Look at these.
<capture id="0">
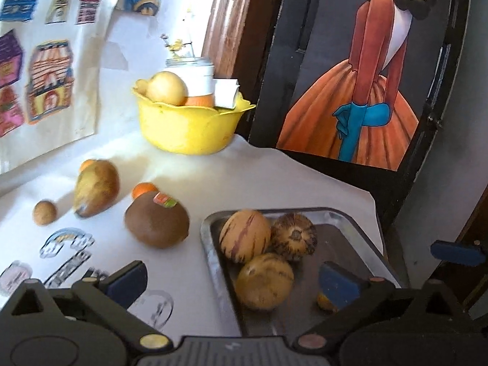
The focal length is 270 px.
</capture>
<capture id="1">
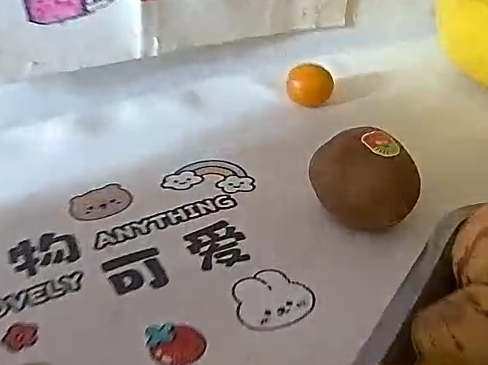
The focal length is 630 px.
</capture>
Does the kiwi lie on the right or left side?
Right.
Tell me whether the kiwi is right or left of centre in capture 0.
Left.
